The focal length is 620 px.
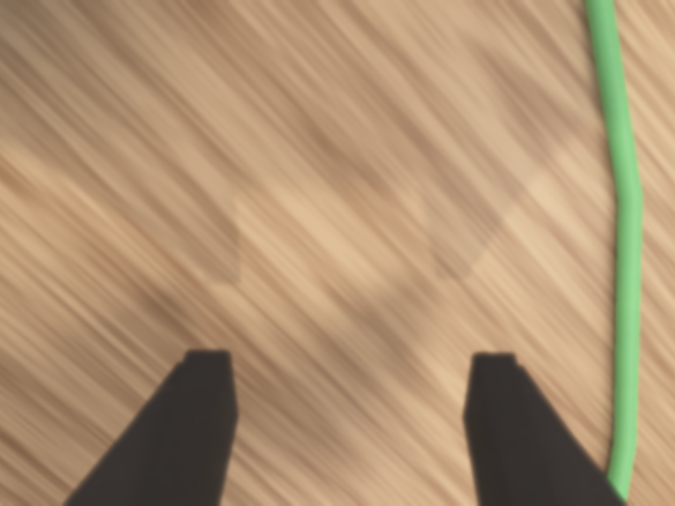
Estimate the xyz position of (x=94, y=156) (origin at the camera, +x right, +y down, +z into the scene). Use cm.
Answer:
(-3.5, -1.4, 9.2)

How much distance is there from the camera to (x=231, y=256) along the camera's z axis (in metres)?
0.10

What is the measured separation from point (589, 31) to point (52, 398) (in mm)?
99

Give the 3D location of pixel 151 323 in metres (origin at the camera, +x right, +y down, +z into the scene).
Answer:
(-0.029, 0.011, 0.098)

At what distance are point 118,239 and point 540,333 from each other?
0.07 m

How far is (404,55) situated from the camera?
0.09 m

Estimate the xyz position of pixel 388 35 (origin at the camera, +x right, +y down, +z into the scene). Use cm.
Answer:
(0.7, -3.1, 8.9)

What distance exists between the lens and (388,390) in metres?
0.10

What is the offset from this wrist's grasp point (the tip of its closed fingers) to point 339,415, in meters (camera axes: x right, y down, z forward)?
(-0.001, 0.010, 0.022)

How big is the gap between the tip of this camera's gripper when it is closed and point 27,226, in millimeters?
54

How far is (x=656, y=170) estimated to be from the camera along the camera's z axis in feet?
0.31

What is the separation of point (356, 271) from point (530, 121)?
0.114ft

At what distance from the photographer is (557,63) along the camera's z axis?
90mm

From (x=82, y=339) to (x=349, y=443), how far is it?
45mm

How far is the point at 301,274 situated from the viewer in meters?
0.10

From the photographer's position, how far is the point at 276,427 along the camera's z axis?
10.2 cm

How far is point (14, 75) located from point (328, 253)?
0.05 m

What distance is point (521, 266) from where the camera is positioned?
9.6cm

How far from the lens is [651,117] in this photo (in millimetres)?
91

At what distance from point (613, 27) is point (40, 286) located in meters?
0.09
